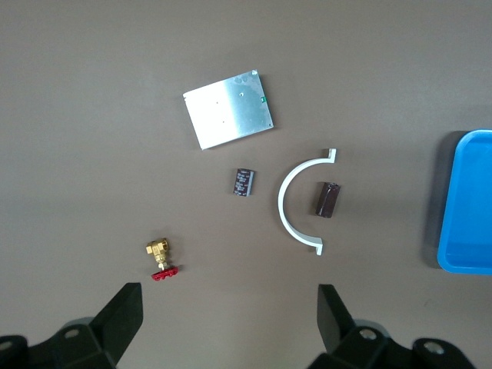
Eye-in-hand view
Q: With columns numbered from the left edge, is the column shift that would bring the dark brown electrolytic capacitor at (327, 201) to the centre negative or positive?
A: Negative.
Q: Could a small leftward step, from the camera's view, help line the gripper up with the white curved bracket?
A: No.
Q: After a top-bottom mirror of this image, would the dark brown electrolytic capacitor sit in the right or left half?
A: Right.
